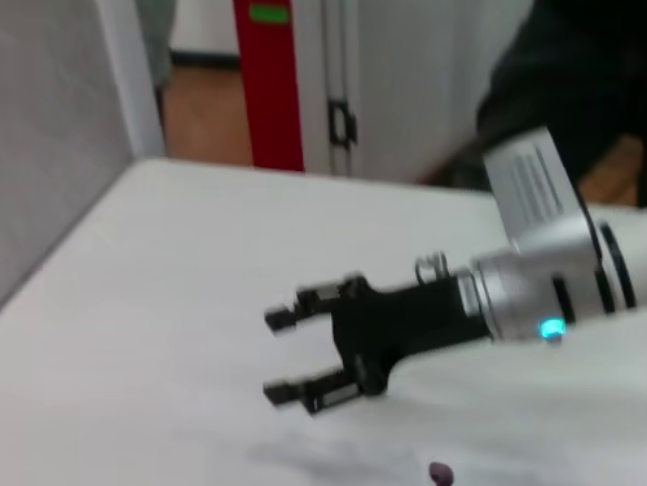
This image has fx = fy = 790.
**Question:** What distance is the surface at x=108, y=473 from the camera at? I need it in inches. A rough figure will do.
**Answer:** 22 in.

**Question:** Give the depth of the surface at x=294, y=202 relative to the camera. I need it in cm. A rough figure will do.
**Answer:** 80 cm.

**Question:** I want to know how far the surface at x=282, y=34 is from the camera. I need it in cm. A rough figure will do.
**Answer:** 140 cm.

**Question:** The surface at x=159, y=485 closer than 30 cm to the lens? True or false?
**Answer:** False.

